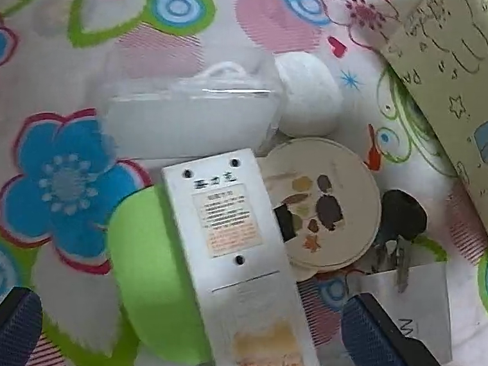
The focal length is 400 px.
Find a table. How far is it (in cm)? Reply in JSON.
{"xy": [122, 3], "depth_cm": 24.9}
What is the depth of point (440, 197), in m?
0.216
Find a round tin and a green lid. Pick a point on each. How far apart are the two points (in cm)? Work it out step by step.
Round tin: pixel (321, 212), depth: about 19.8 cm
Green lid: pixel (151, 286), depth: about 18.4 cm
Gap across the image: about 9.4 cm
Depth gap = 19.8 - 18.4 = 1.4 cm
Distance = sqrt(gap across the image^2 + depth gap^2) = sqrt(9.4^2 + 1.4^2) = 9.5 cm
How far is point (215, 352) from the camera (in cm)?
15.5
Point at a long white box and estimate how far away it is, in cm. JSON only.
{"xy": [237, 286], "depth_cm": 16.5}
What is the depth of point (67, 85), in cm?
22.5
